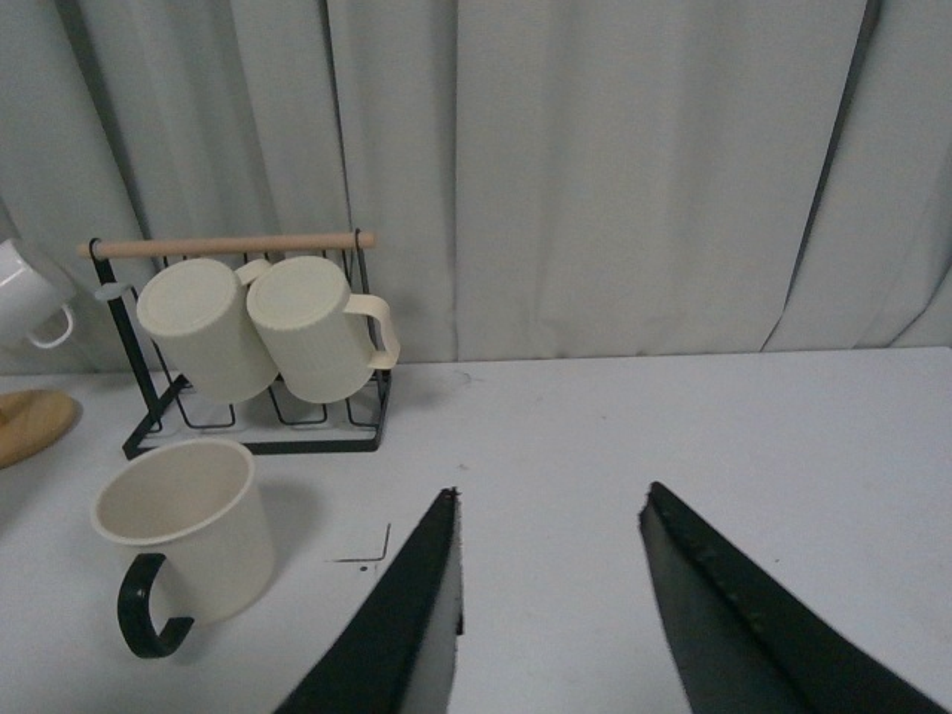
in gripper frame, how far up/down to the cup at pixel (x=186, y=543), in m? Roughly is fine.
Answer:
Down by 0.18 metres.
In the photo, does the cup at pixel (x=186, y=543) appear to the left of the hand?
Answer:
yes
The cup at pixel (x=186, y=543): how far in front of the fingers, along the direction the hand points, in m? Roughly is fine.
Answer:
About 0.16 metres.
